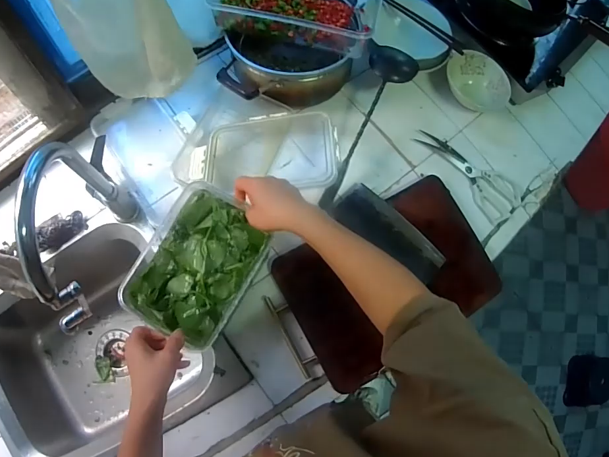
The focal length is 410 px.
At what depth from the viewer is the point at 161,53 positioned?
0.552 m

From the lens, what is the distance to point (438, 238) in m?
0.674

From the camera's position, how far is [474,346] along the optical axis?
1.084ft

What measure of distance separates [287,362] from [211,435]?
175 mm

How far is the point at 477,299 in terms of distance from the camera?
615 mm

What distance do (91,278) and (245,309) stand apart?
31.8 cm

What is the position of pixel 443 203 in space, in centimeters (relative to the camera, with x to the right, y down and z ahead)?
(25.1, -4.1, 70.2)

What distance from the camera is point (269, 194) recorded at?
0.521m

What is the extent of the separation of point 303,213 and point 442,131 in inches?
16.23

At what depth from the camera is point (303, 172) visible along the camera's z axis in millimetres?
716

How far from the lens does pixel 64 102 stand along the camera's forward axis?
0.625 meters

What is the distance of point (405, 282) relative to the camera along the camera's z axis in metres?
0.436

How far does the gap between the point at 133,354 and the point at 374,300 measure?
0.961 ft

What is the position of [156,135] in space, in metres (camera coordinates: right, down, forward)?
(-0.285, -0.179, 0.736)

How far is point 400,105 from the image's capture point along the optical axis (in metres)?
0.771

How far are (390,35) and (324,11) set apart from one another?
6.37 inches

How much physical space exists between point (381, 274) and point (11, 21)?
654 mm

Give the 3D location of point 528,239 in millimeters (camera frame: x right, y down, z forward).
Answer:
(911, 61, 1471)
